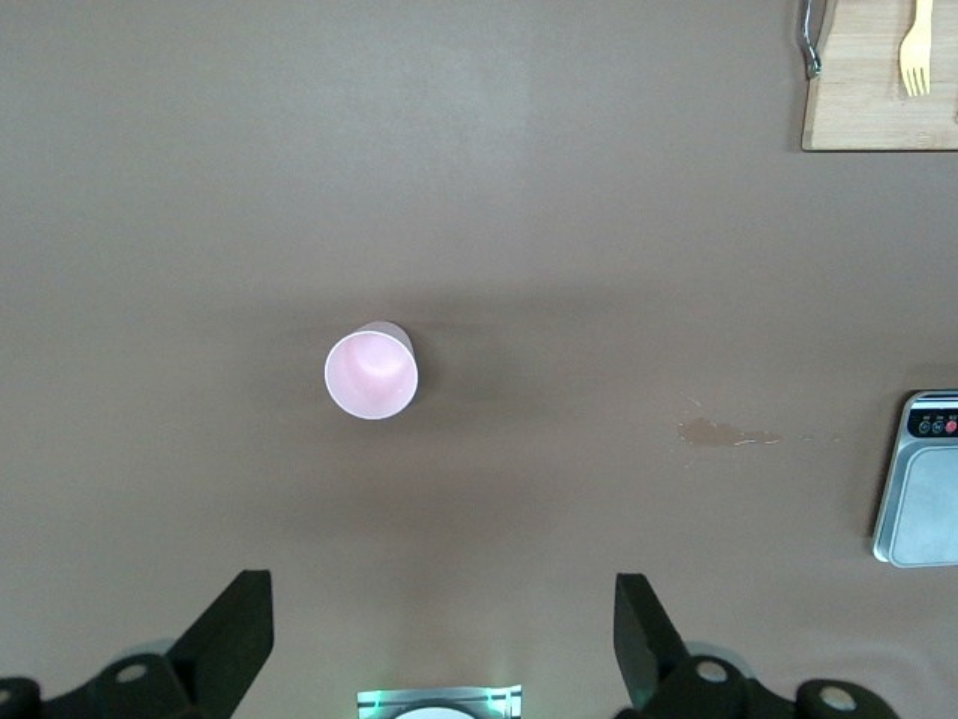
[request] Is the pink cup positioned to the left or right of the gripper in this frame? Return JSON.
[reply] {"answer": "left"}
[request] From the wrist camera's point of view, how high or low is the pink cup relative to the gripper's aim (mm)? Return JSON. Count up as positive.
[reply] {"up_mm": 28}
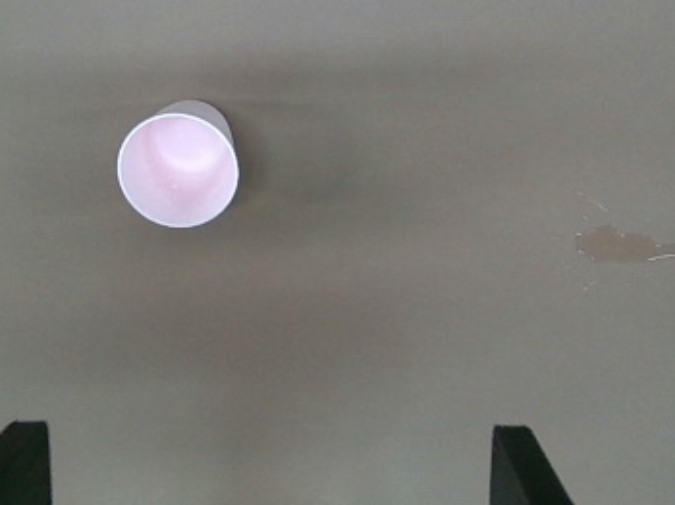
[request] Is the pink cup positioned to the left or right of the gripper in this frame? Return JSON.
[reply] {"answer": "left"}
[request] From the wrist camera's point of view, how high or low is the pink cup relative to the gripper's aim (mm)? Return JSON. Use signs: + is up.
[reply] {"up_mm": 28}
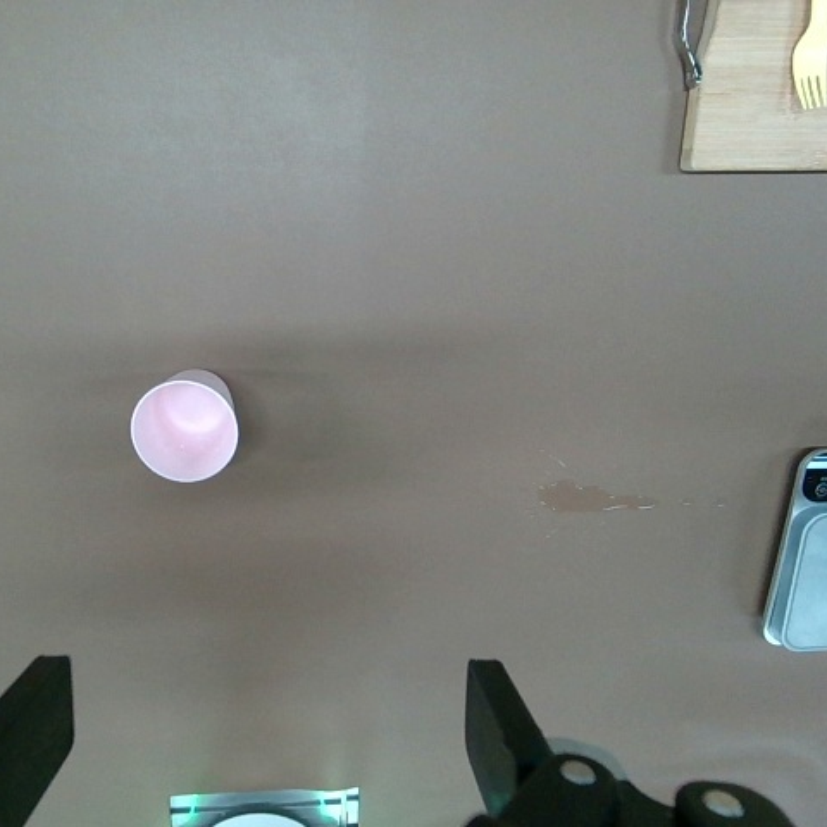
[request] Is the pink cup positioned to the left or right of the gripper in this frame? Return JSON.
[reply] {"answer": "left"}
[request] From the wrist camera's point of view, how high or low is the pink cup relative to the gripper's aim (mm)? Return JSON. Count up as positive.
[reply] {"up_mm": 27}
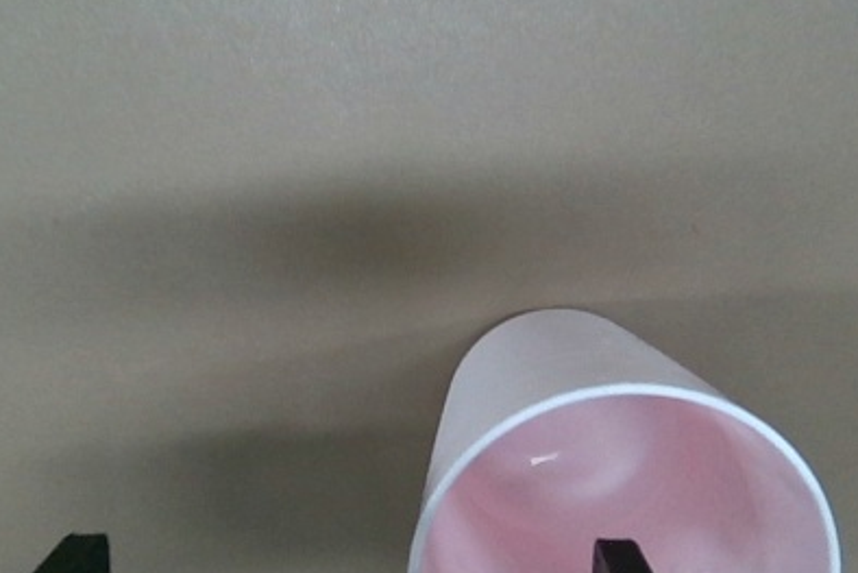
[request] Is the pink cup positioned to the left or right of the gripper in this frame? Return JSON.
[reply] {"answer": "right"}
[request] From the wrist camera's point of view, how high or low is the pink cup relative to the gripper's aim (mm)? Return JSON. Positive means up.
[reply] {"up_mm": 6}
